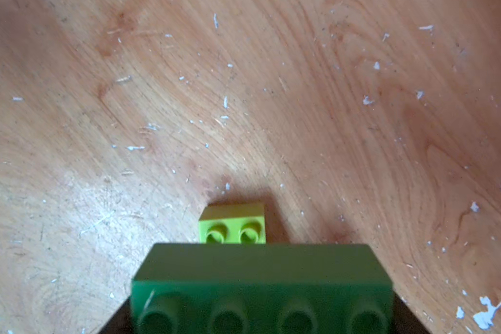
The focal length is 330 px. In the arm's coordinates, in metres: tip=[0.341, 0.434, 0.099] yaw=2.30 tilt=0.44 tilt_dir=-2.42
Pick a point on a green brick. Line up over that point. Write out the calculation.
Green brick: at (261, 325)
Going straight down, the gripper lands at: (266, 308)
Error right in the image ≈ -0.001 m
Error up in the image ≈ 0.011 m, ignoring height (the point only appears below the landing spot because of the viewpoint)
Image right, in the arm's axes = (cos(yaw), sin(yaw)) = (cos(2.30), sin(2.30)) = (-0.666, 0.746)
Image up, in the arm's axes = (-sin(yaw), cos(yaw)) = (-0.746, -0.666)
Move = error right × image right + error up × image up = -0.001 × (-0.666, 0.746) + 0.011 × (-0.746, -0.666) = (-0.008, -0.008) m
Target = tip + move = (0.341, 0.434) + (-0.008, -0.008) = (0.333, 0.426) m
Distance to move = √((-0.008)² + (-0.008)²) = 0.011 m
Lined up before moving (within 0.02 m)? 0.011 < 0.02, so yes
